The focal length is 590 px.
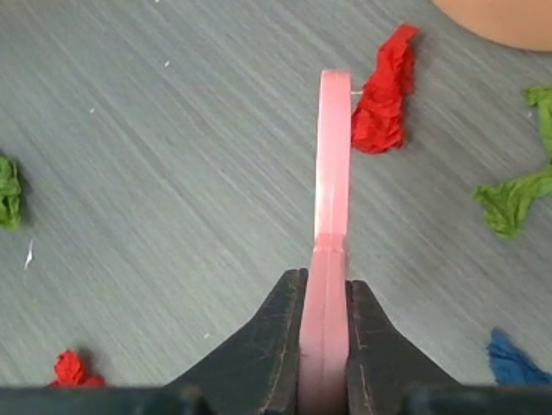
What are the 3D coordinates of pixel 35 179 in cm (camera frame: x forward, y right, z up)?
(49.8, -19.2, 2.2)

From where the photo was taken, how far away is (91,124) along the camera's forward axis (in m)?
0.486

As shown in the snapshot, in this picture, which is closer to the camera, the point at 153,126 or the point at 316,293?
the point at 316,293

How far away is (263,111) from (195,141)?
57 mm

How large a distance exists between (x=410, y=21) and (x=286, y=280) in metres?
0.316

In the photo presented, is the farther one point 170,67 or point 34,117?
point 34,117

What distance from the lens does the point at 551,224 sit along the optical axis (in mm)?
351

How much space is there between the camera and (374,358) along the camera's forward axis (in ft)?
0.292

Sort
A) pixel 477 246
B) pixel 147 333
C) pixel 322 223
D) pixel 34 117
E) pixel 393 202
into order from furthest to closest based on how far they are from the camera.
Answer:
1. pixel 34 117
2. pixel 147 333
3. pixel 393 202
4. pixel 477 246
5. pixel 322 223

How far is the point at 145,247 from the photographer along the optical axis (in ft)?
1.482

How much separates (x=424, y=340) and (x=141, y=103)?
0.908ft

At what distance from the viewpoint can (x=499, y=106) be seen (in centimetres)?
37.2

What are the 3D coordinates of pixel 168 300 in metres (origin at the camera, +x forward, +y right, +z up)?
(0.438, -0.077, -0.067)

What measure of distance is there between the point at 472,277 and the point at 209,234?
0.187 meters

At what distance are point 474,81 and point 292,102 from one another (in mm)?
127

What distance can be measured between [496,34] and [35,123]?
0.367 m

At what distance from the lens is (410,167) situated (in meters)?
0.388

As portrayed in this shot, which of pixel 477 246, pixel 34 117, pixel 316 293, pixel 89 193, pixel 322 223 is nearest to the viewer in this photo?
pixel 316 293

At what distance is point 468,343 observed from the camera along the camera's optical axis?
0.359 meters

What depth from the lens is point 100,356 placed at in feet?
1.484

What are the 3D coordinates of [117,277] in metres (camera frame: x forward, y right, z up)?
(0.457, -0.118, -0.053)

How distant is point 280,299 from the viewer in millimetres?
122

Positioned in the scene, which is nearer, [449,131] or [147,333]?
[449,131]
